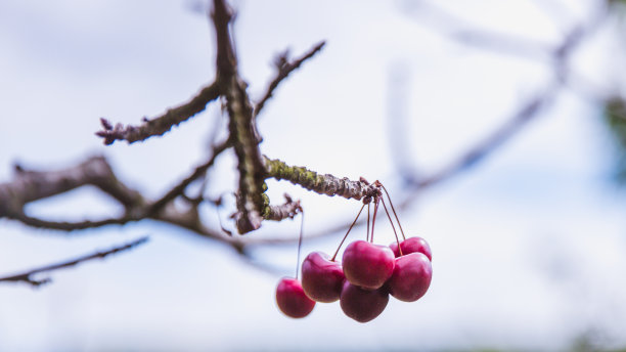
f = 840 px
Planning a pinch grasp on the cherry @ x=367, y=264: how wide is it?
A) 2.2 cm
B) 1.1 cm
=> A) 2.2 cm
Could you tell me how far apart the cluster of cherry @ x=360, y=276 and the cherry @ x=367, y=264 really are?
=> 0.6 cm
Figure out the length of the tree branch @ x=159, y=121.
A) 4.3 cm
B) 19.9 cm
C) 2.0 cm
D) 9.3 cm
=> A) 4.3 cm
